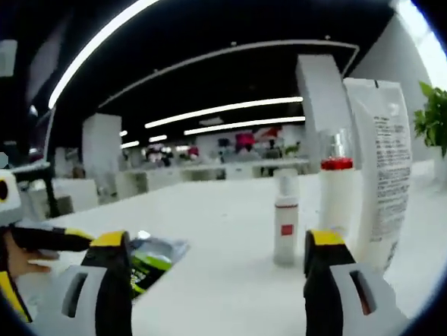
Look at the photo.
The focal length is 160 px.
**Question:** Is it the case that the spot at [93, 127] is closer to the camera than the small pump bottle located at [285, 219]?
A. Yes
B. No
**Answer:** B. No

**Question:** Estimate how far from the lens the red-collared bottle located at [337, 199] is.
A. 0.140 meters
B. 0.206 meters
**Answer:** A. 0.140 meters

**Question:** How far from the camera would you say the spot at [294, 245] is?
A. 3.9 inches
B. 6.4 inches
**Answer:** B. 6.4 inches

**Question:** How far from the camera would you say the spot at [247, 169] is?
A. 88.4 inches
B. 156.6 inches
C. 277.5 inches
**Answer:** A. 88.4 inches

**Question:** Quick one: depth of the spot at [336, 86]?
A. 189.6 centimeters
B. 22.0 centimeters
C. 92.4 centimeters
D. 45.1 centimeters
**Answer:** A. 189.6 centimeters

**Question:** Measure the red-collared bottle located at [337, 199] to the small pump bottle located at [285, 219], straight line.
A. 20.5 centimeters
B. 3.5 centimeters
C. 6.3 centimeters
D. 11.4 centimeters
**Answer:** C. 6.3 centimeters

